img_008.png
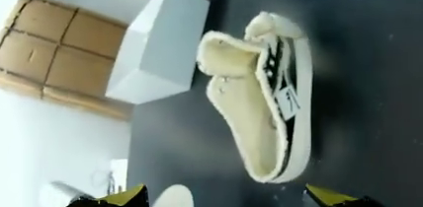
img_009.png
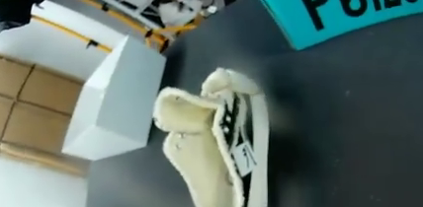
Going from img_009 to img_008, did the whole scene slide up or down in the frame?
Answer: up
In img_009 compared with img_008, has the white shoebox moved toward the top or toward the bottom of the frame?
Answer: toward the bottom
